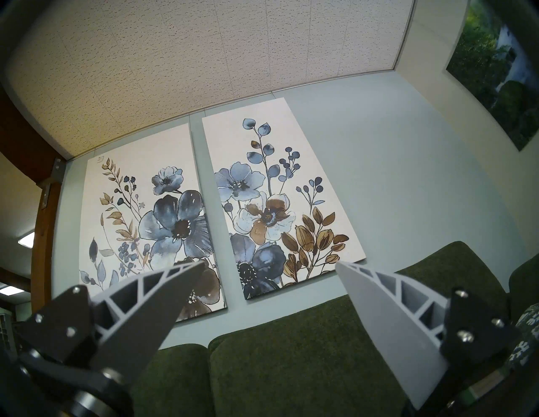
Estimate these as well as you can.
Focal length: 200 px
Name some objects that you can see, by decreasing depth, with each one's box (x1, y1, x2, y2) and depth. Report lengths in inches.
floral canvas painting: [79, 124, 226, 321]; 44.1 in
floral canvas painting: [203, 98, 366, 299]; 41.1 in
dark green couch: [131, 242, 539, 417]; 19.0 in

